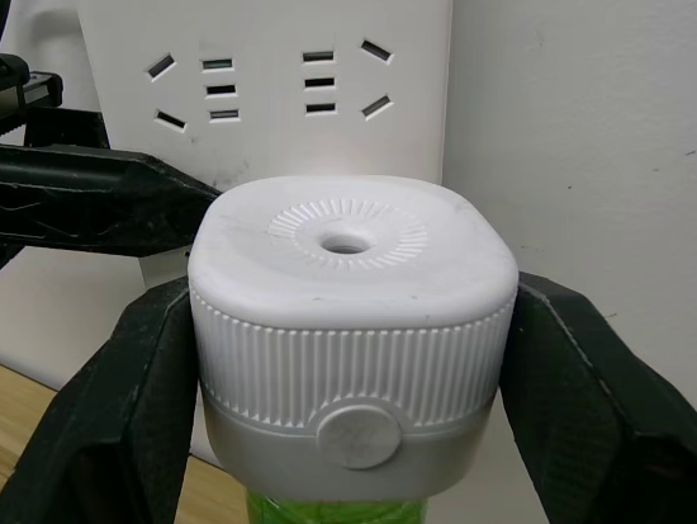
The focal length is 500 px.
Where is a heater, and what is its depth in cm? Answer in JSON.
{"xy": [354, 317], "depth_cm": 7.0}
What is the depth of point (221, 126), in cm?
12.3
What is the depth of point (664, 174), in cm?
14.8
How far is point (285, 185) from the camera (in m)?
0.113
